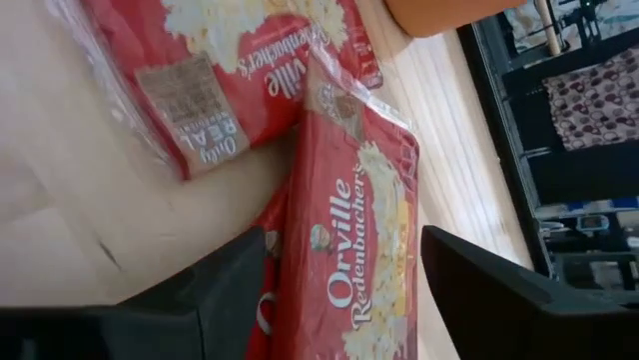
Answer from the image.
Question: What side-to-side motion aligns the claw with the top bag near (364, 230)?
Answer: Just about 1.2 centimeters to the right.

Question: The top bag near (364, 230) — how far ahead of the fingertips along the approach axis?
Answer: I'd say 3.7 centimeters.

